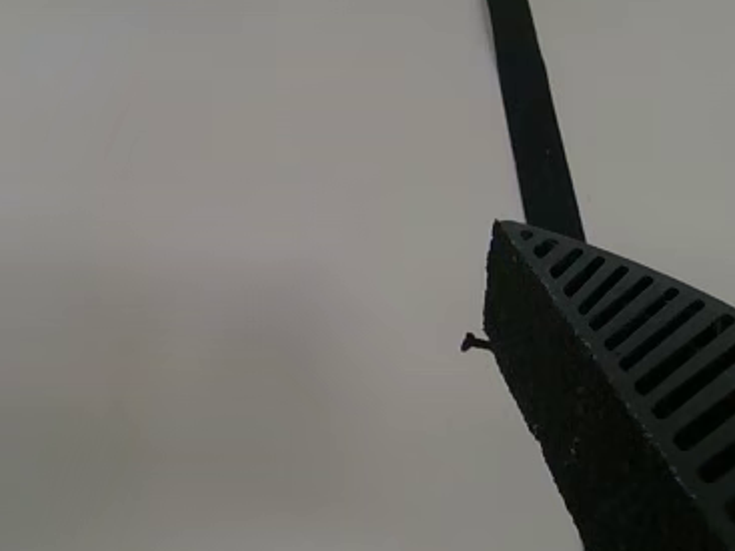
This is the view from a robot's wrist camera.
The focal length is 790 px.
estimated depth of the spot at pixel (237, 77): 15.8in.
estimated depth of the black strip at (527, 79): 16.4in.
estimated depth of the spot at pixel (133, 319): 12.3in.
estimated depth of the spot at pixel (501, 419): 11.9in.
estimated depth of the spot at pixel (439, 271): 13.4in.
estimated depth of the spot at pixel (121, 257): 13.0in.
